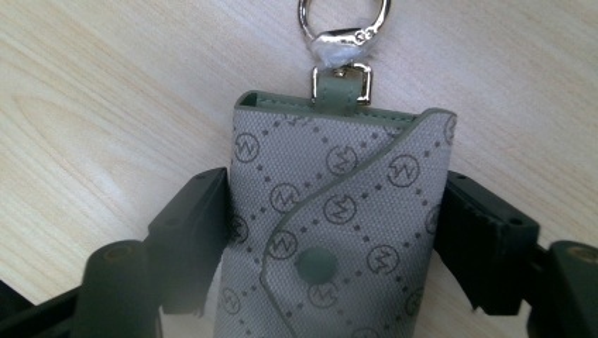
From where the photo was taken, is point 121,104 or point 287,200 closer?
point 287,200

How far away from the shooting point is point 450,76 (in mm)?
97

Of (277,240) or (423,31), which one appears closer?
(277,240)

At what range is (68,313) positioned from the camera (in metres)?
0.059

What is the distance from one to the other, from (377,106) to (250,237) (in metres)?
0.059

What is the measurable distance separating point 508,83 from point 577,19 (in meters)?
0.025

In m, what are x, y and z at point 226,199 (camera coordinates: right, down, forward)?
(-0.020, 0.009, 0.085)

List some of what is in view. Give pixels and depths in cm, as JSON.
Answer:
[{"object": "grey patterned fabric key pouch", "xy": [339, 226], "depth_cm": 6.9}]

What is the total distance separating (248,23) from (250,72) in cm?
1.6

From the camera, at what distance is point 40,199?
4.70 inches

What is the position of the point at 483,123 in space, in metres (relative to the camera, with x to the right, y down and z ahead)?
(0.060, -0.015, 0.098)

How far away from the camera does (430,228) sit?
7.2 centimetres

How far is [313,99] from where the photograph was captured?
0.090m

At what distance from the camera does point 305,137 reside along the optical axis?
7.1cm

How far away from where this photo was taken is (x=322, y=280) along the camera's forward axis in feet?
0.230

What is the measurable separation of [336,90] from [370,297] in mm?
57

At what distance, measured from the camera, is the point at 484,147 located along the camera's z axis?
99 mm

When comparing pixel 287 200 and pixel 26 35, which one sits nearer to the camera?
pixel 287 200
